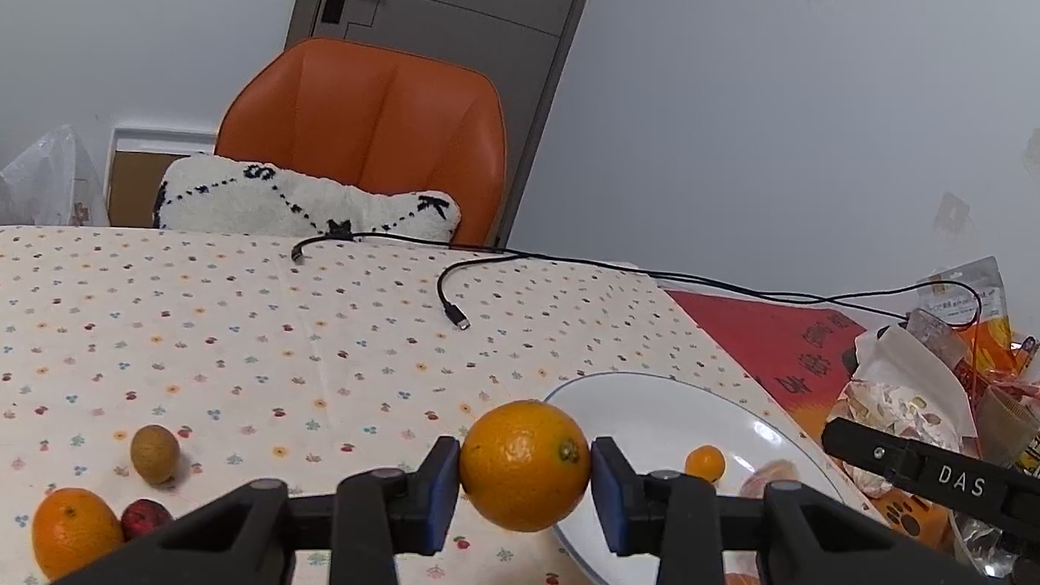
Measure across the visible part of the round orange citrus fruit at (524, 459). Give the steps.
True size ~ 3.6 cm
Edge pixels: (524, 400), (524, 531)
Apparent size = 531 - 400 = 131 px
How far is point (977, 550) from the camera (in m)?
0.308
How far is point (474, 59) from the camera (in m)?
1.586
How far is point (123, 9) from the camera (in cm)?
103.6
